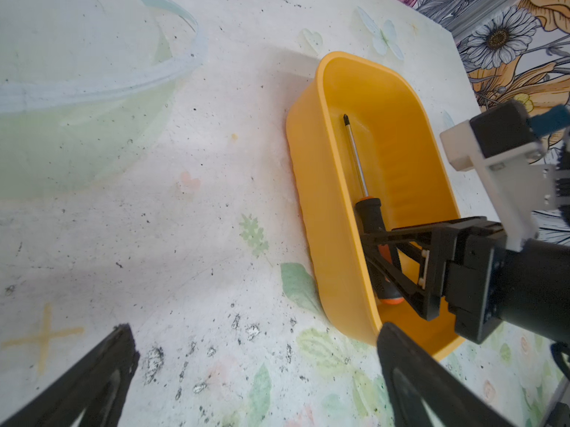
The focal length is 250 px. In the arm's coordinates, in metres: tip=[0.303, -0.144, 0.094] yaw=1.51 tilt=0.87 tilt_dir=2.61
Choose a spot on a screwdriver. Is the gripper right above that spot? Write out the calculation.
Screwdriver: at (368, 207)
Where the gripper would land: (199, 313)
Error right in the picture ~ 0.168 m
Error up in the picture ~ 0.089 m
Picture right, in the arm's axes = (cos(yaw), sin(yaw)) = (cos(1.51), sin(1.51)) = (0.061, 0.998)
Picture up, in the arm's axes = (-sin(yaw), cos(yaw)) = (-0.998, 0.061)
Move = error right * picture right + error up * picture up = 0.168 * (0.061, 0.998) + 0.089 * (-0.998, 0.061) = (-0.079, 0.173) m
New position = tip + move = (0.303, -0.144) + (-0.079, 0.173) = (0.224, 0.029) m
Length of the move = sqrt((-0.079)**2 + 0.173**2) = 0.190 m
Lined up (within 0.02 m)? 0.190 >= 0.02, so no
